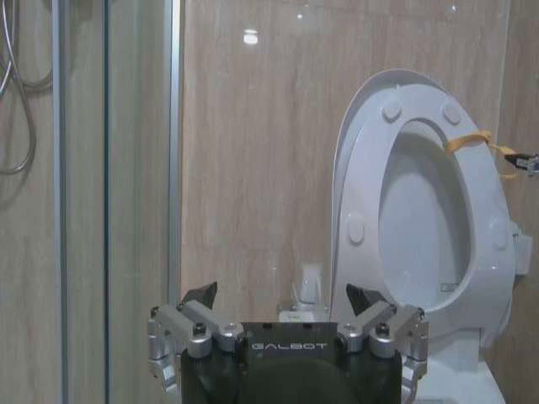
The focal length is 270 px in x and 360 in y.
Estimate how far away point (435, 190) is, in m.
0.630
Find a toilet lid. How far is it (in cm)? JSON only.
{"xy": [422, 229], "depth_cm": 63.0}
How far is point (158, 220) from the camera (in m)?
0.728
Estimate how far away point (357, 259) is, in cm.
52.2
